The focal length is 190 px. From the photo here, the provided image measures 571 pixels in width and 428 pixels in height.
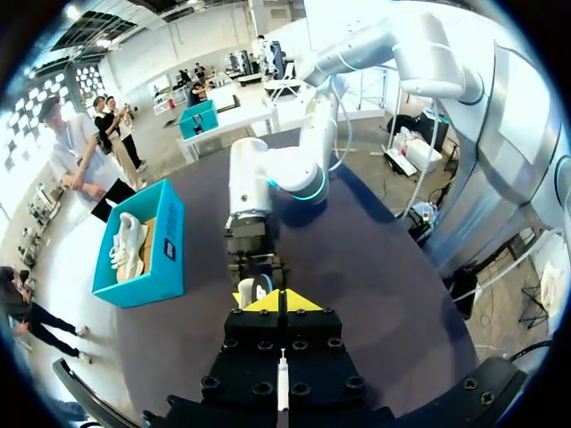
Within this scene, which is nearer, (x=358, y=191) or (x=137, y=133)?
(x=358, y=191)

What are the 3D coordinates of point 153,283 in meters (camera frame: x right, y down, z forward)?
(-0.312, 0.154, 0.351)

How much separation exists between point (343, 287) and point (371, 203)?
28.8 cm

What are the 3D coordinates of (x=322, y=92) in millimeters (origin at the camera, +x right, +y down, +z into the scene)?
(116, -380, 469)

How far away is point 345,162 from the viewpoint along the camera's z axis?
1912 millimetres

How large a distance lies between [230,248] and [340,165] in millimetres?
540

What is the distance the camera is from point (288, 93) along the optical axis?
318.7 cm

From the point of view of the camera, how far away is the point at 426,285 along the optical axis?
361 mm

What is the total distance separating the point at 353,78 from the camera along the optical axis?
2477 millimetres

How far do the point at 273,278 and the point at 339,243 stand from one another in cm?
20.7

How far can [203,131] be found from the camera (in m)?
1.23

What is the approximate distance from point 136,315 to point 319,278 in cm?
57.0

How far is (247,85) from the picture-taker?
14.591 ft

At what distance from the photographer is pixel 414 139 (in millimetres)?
1730

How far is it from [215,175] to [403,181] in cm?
180.3

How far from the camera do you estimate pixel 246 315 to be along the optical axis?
84mm

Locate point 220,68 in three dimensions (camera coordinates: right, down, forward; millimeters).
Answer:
(-2229, -5300, 4811)

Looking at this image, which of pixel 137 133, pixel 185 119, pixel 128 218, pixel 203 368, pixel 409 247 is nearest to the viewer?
pixel 203 368

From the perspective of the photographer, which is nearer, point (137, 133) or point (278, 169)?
point (278, 169)

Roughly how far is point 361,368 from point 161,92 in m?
8.63

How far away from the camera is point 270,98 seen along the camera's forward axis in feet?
10.09

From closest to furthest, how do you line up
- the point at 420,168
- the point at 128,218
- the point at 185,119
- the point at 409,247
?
the point at 409,247 → the point at 128,218 → the point at 185,119 → the point at 420,168

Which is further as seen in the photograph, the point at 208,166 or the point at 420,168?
the point at 420,168
